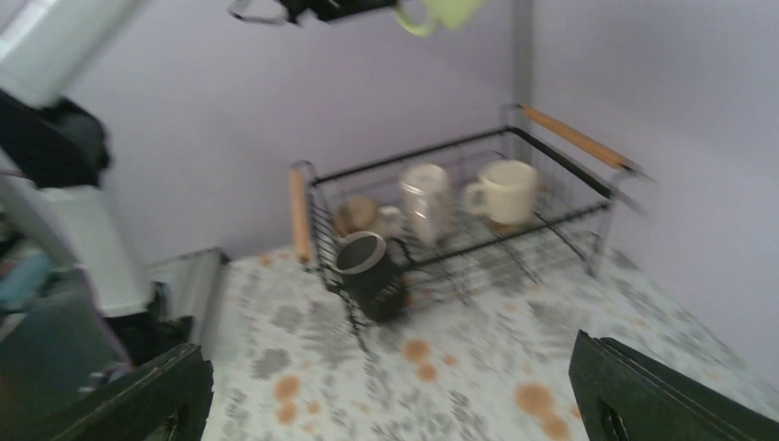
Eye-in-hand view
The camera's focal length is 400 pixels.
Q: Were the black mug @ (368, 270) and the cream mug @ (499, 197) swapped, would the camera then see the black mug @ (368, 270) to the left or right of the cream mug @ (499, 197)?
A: Right.
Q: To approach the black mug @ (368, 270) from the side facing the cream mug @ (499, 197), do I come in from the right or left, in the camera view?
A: Right.
